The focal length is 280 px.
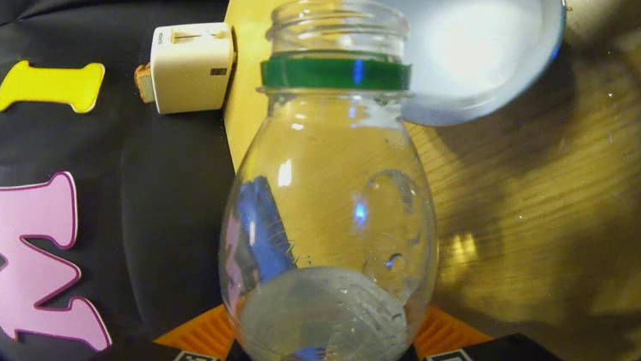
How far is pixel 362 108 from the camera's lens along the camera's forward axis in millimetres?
66

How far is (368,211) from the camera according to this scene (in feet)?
0.217

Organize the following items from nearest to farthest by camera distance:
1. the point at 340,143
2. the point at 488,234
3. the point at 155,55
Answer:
the point at 340,143 < the point at 488,234 < the point at 155,55

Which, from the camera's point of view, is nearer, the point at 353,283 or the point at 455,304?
the point at 353,283

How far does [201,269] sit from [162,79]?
0.380 m

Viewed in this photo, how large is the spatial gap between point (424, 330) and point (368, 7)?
125 mm

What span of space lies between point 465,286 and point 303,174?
0.139 metres

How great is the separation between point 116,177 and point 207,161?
184mm

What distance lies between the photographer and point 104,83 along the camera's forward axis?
381 millimetres

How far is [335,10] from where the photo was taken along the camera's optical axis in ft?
0.194

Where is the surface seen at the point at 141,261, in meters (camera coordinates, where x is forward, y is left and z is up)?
(0.350, 0.286, -0.151)

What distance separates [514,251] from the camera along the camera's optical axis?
109mm

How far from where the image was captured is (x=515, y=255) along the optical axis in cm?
10.8

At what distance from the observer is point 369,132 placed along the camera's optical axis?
6.7 cm

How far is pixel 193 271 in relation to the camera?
0.390 meters

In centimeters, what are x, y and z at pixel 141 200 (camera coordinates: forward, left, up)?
(39.4, 30.8, -4.4)

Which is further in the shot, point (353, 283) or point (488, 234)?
point (488, 234)
